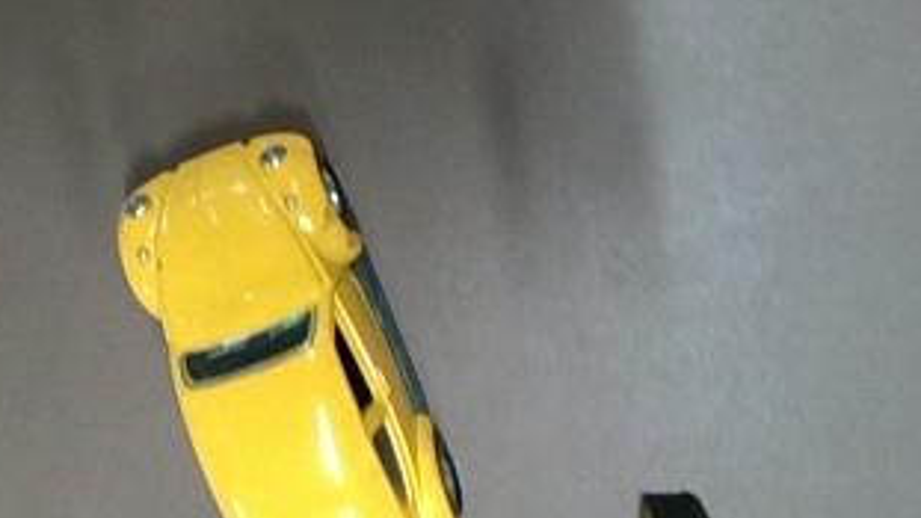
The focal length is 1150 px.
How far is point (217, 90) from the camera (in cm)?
25.2
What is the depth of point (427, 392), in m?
0.256
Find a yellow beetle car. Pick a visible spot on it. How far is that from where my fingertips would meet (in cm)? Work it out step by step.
Where the fingertips would meet: pixel (313, 513), depth ≈ 16.4 cm
Yellow beetle car: pixel (327, 463), depth ≈ 22.1 cm
Forward = object depth - fingertip depth = 22.1 - 16.4 = 5.7 cm
Right of the fingertips ≈ -0.1 cm
Down from the fingertips ≈ 1.1 cm
Distance = √(forward² + right² + down²) = √(5.7² + (-0.1)² + 1.1²) = 5.8 cm
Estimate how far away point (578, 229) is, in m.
0.248
